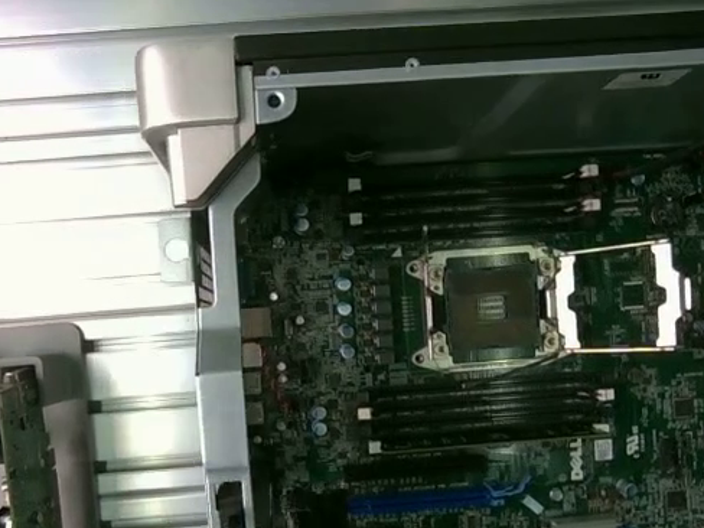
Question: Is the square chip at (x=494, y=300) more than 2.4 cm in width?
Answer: yep

